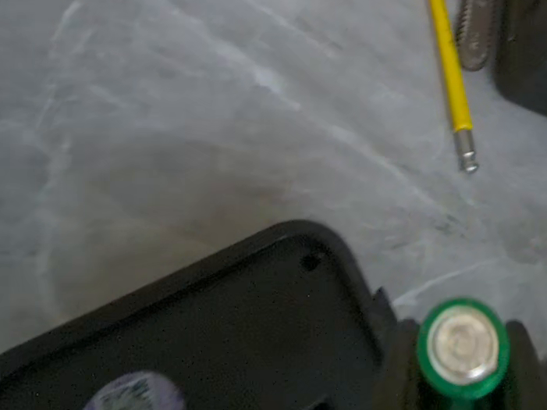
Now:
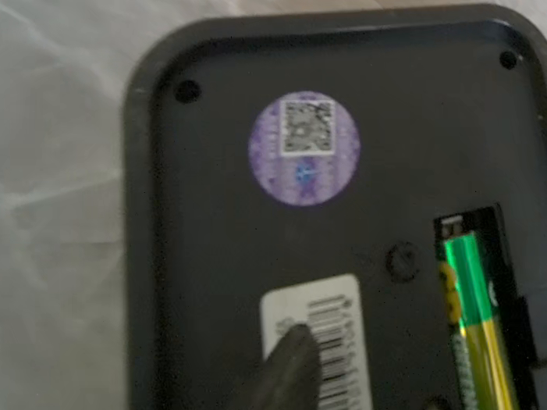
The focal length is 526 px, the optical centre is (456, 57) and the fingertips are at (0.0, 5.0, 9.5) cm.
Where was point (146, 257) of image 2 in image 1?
out of view
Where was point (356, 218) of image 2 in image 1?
out of view
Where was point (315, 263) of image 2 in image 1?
out of view
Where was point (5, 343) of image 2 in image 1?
out of view
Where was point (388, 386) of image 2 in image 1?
out of view
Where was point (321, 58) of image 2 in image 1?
[129, 339]
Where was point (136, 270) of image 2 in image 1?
out of view
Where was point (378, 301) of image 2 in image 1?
out of view
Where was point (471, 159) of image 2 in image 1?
[294, 367]
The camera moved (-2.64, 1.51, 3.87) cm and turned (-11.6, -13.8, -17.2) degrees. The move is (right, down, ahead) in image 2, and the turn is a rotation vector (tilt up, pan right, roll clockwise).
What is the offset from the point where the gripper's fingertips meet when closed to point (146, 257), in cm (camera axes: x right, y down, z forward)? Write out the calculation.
In image 1: out of view, so can't triangulate
Estimated depth ≈ 9.9 cm
Right of the camera ≈ -5.8 cm
Down from the camera ≈ 3.5 cm
Offset = (right, down, depth) - fingertips = (-5.8, 3.5, 9.9) - (0.0, 5.0, 9.5) = (-5.8, -1.5, 0.4) cm
Between the fingers? no
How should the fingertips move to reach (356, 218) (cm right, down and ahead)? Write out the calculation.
In image 1: out of view, so can't triangulate
Estimated depth ≈ 11.4 cm
Right of the camera ≈ -2.2 cm
Down from the camera ≈ 3.3 cm
Offset = (right, down, depth) - fingertips = (-2.2, 3.3, 11.4) - (0.0, 5.0, 9.5) = (-2.2, -1.7, 1.9) cm
Between the fingers? no
